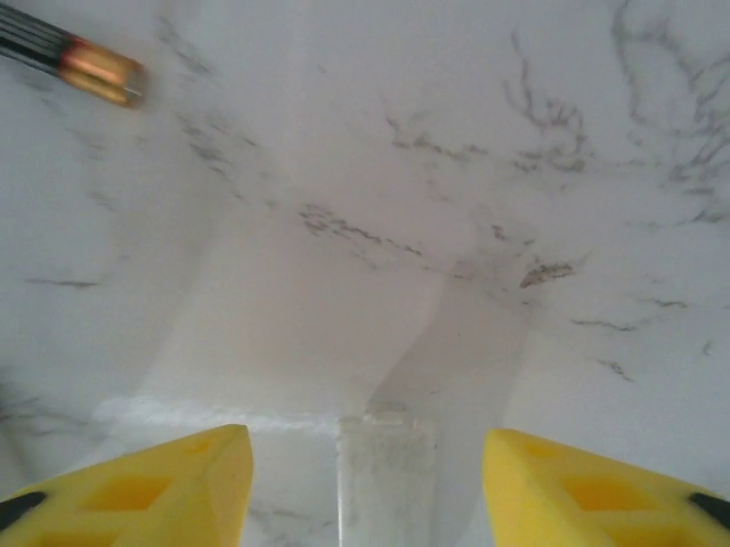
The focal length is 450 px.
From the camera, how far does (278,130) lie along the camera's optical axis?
0.104m

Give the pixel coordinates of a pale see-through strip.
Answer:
(388, 467)

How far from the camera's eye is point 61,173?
10.5cm

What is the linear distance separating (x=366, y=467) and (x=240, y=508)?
0.118 feet

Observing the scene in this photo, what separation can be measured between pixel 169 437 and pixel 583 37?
5.59 inches

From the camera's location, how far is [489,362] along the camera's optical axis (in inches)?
4.60

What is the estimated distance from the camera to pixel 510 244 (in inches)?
4.35

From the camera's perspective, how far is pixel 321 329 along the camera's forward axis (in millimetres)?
114

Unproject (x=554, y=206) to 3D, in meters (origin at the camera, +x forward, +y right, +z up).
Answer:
(0.109, 0.046, 0.017)

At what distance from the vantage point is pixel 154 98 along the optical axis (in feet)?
0.333

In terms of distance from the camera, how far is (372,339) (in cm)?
11.5

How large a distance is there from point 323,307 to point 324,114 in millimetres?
46

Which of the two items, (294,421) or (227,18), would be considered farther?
(294,421)

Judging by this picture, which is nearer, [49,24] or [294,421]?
[49,24]

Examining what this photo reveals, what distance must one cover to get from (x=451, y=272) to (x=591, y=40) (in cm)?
6.2

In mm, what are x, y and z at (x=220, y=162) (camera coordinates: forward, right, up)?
(105, -34, 27)

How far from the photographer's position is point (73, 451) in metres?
0.120
